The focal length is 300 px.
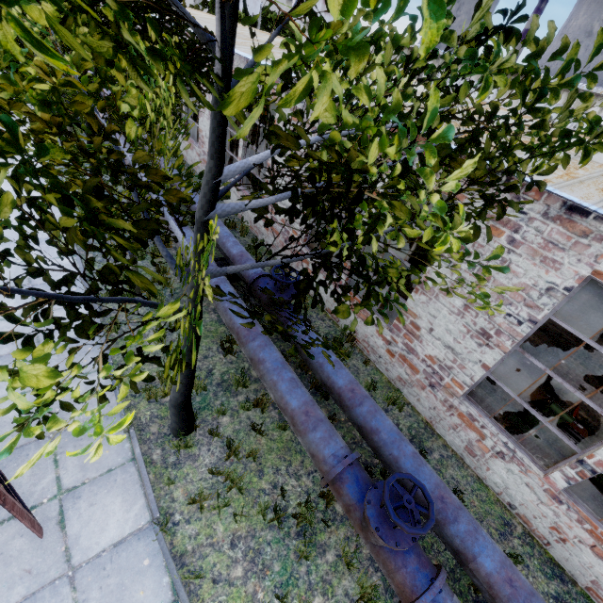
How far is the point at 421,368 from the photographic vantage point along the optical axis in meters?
6.71

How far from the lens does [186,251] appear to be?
2.67 metres

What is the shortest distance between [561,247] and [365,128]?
4.01 m

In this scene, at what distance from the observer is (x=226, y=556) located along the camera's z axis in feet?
14.1

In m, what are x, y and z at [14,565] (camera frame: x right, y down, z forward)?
(-3.57, 3.29, 3.75)

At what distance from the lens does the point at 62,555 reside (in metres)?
3.92

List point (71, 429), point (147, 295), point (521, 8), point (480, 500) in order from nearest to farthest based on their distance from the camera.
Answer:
point (71, 429) → point (521, 8) → point (480, 500) → point (147, 295)

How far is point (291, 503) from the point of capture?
4996mm

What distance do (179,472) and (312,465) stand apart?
2.29m

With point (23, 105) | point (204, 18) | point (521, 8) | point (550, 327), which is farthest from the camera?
point (204, 18)

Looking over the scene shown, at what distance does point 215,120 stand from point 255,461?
5107 mm

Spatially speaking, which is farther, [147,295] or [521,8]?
[147,295]

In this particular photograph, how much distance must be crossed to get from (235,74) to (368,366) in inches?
282

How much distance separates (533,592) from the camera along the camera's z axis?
379 centimetres

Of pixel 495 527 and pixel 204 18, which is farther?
pixel 204 18

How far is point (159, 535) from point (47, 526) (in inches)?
58.6

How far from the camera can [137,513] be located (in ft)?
14.3

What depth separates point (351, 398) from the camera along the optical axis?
5367 millimetres

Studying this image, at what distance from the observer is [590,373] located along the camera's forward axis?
32.0 feet

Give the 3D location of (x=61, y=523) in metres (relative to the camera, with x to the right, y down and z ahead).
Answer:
(-3.29, 3.05, 4.14)

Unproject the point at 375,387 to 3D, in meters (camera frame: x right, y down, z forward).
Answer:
(1.74, 2.02, 7.07)

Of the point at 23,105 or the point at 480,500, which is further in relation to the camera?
the point at 480,500

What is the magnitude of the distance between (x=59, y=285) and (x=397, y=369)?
671 centimetres
